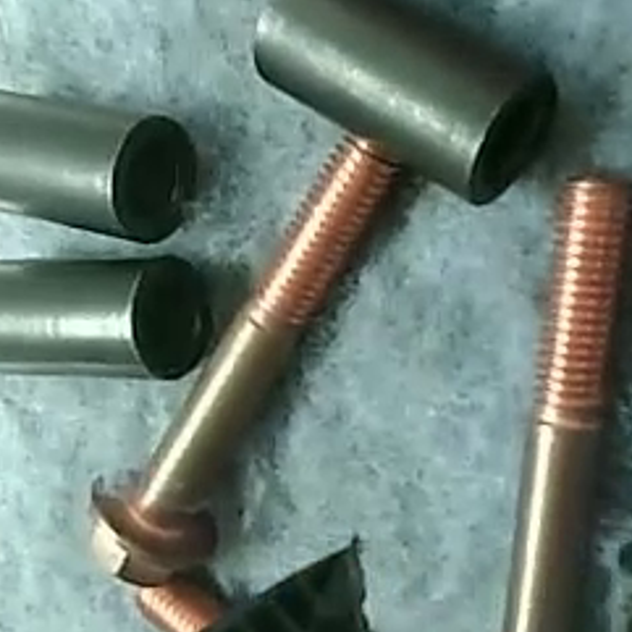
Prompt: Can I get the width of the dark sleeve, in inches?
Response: 0.6

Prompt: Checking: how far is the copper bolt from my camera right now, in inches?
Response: 5.7

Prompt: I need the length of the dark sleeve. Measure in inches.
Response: 1.5

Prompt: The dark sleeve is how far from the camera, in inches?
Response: 5.4

